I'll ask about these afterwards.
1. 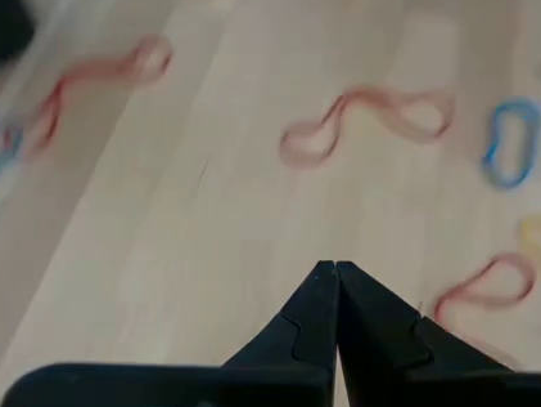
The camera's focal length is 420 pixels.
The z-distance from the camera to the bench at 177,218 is 29 cm.
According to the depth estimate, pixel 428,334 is 7 cm from the camera.
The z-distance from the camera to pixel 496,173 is 30 cm.
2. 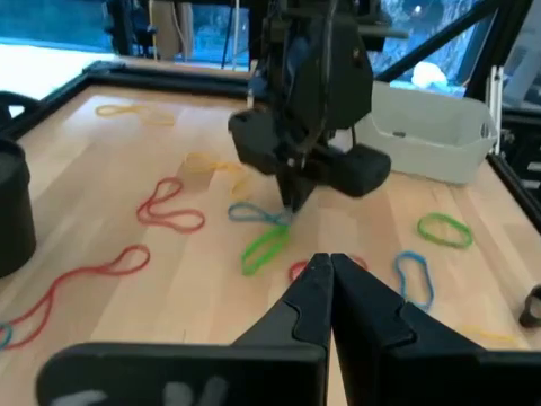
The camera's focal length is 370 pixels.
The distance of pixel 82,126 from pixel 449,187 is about 56 cm.
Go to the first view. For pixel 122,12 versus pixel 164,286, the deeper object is pixel 122,12.
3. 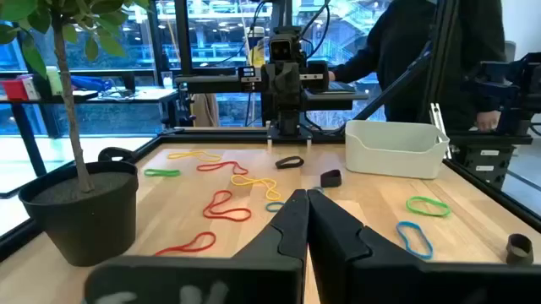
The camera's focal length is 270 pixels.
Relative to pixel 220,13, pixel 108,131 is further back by 59 cm.
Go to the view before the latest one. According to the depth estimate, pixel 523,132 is 67 cm from the camera.
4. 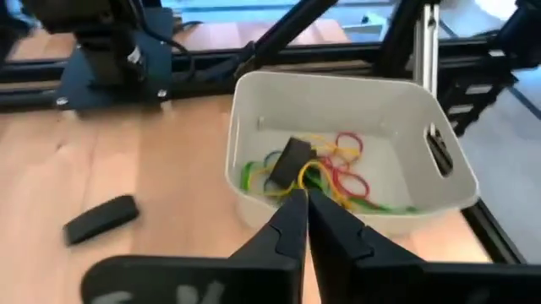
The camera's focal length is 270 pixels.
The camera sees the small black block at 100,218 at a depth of 24 cm.
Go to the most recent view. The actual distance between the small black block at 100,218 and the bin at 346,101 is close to 27 cm.
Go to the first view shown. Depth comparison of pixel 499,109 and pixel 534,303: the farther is pixel 499,109.
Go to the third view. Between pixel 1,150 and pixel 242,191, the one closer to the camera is pixel 242,191.
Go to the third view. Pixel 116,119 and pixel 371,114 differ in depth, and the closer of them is pixel 371,114.
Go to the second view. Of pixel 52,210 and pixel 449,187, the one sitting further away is pixel 449,187.
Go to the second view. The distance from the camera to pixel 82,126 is 58 cm.
